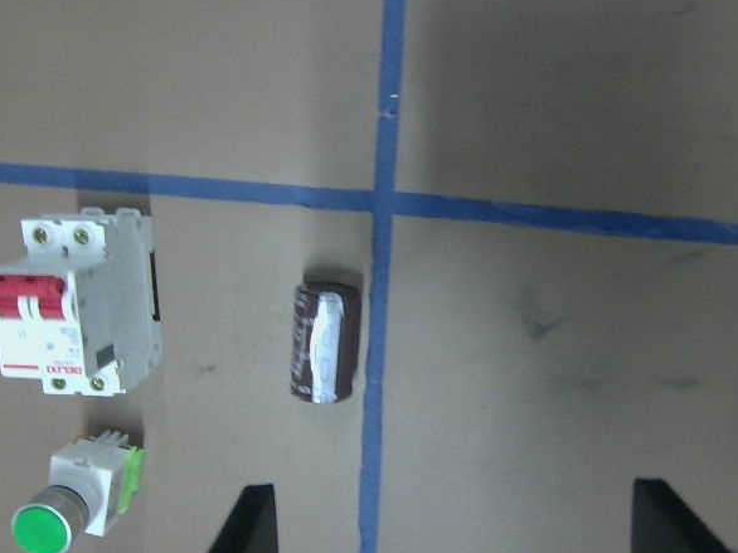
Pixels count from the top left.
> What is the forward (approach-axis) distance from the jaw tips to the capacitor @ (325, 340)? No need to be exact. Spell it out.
One hundred three millimetres.
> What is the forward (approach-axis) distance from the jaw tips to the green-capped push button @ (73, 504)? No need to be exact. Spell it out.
One hundred three millimetres.
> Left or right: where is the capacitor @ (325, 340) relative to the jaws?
Left.
